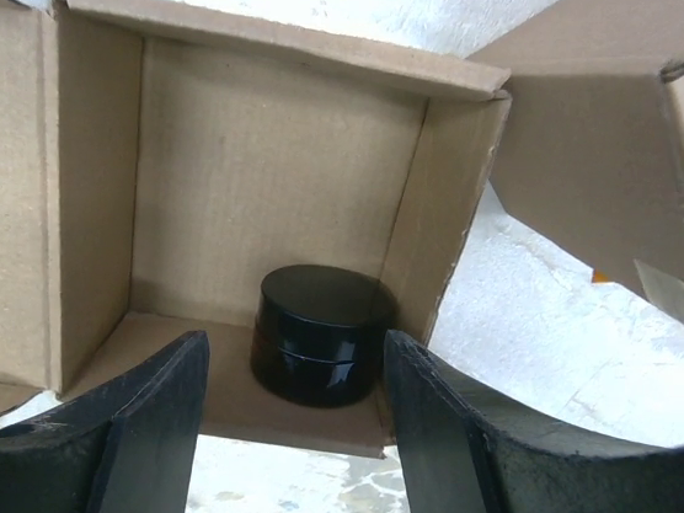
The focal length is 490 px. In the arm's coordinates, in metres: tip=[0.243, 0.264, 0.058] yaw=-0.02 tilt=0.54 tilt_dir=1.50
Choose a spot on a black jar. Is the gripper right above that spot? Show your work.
Black jar: pixel (320, 334)
Spot straight below the gripper: (295, 339)
Gap right in the picture ≈ 0.008 m
Gap up in the picture ≈ 0.002 m
Picture right, in the arm's axes = (cos(yaw), sin(yaw)) = (cos(-0.02), sin(-0.02)) = (1.000, -0.020)
Picture up, in the arm's axes = (-sin(yaw), cos(yaw)) = (0.020, 1.000)
Move = gap right * picture right + gap up * picture up = 0.008 * (1.000, -0.020) + 0.002 * (0.020, 1.000) = (0.008, 0.002) m
New position = tip + move = (0.243, 0.264) + (0.008, 0.002) = (0.251, 0.266) m
Length of the move = sqrt(0.008^2 + 0.002^2) = 0.008 m
Lined up (within 0.02 m)? 0.008 < 0.02, so yes
